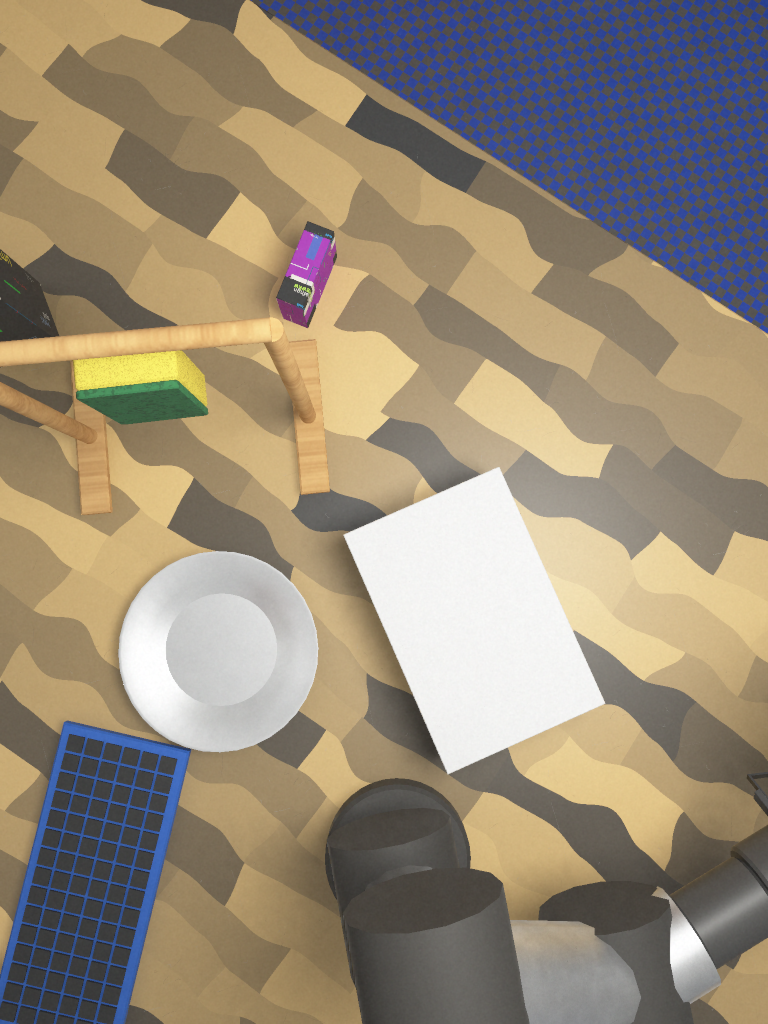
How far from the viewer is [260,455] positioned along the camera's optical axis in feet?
3.076

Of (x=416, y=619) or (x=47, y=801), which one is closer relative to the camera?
(x=416, y=619)

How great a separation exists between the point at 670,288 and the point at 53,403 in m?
0.661

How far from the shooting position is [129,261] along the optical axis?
950 millimetres

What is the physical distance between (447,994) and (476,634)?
347 millimetres

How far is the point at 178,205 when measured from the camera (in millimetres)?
955

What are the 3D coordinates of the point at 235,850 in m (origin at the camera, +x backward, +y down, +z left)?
(-0.911, 0.343, 0.150)

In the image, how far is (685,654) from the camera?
0.928 metres

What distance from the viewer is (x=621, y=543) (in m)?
0.935

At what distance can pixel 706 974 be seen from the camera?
70.9 cm

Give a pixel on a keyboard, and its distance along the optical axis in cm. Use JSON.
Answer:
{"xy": [91, 878], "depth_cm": 89.4}

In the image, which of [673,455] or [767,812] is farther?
[673,455]

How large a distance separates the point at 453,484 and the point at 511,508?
0.339 feet

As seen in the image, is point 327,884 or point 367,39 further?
point 367,39

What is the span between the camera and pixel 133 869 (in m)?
0.895

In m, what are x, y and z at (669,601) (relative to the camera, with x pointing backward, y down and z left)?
(-0.932, 0.093, -0.296)

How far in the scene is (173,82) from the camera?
37.93 inches

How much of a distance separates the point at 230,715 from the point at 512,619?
0.303m

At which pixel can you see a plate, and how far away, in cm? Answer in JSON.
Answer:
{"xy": [218, 651], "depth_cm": 92.0}
